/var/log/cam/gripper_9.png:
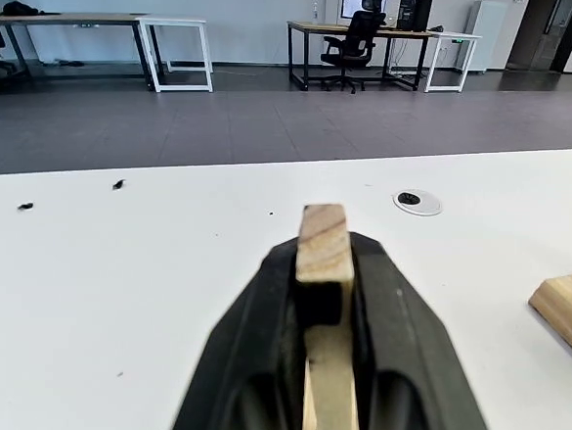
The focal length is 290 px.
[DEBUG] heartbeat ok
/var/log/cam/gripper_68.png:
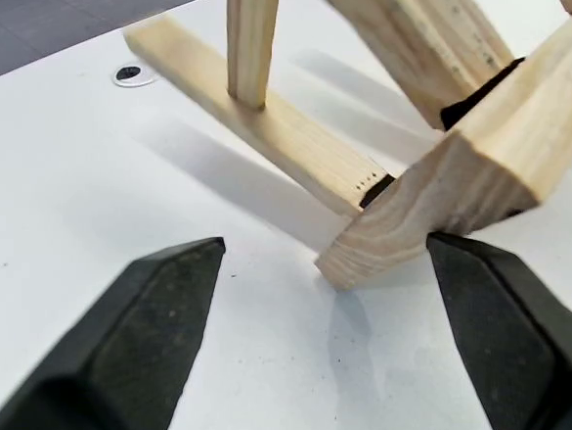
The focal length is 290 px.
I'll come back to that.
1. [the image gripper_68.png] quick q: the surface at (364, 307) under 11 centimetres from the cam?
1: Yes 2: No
2
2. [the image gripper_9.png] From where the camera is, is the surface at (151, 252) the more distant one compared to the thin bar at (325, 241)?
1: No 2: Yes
2
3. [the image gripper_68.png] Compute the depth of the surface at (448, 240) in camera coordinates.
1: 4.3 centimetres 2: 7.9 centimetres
2
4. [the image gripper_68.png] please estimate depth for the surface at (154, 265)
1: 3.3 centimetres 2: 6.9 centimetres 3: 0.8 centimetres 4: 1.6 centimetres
2
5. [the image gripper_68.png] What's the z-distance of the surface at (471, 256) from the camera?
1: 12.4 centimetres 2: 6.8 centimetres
2
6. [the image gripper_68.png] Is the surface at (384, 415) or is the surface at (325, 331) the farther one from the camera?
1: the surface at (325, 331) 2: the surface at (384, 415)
1
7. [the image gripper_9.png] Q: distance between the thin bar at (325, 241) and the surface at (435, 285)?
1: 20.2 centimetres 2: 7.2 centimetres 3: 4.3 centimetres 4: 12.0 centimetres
1
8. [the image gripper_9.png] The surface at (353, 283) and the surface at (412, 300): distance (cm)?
1.3 centimetres
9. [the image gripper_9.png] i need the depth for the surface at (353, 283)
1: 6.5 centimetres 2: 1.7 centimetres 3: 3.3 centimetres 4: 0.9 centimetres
1
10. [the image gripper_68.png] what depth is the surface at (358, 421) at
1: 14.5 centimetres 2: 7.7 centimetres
1
